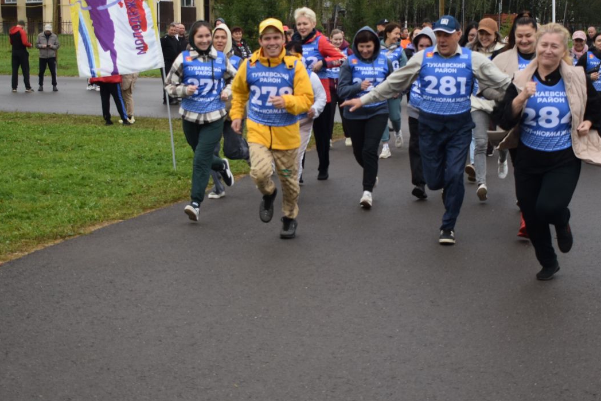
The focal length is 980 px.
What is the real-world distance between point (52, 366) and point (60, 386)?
34cm

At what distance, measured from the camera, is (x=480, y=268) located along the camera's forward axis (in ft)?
25.9

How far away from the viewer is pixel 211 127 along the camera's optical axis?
10020mm

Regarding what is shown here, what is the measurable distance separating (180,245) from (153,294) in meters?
1.69

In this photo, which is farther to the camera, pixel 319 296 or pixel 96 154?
pixel 96 154

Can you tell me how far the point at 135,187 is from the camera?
11.8 m

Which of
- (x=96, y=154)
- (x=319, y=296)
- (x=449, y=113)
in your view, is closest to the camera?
(x=319, y=296)

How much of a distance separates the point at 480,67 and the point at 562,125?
1.28 meters

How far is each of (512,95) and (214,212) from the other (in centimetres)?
387

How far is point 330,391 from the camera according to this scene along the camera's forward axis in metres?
5.16

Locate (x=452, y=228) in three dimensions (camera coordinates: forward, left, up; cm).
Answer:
(885, -137, -25)

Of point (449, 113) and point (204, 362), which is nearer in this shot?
point (204, 362)

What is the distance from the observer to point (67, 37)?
62.8m

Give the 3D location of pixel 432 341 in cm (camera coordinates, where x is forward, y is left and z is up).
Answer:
(600, -81, -86)

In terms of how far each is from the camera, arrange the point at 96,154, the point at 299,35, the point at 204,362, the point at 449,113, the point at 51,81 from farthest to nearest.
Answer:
the point at 51,81, the point at 96,154, the point at 299,35, the point at 449,113, the point at 204,362

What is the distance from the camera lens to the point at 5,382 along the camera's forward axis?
17.3 feet

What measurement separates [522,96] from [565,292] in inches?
58.2

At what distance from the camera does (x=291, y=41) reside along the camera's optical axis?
12.0 metres

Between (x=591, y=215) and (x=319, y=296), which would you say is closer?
(x=319, y=296)

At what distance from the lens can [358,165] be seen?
14253 mm

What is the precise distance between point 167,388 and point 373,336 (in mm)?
1471

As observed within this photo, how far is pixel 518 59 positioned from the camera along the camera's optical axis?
9950 mm

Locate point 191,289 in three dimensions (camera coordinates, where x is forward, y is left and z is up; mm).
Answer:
(7209, 793, -652)
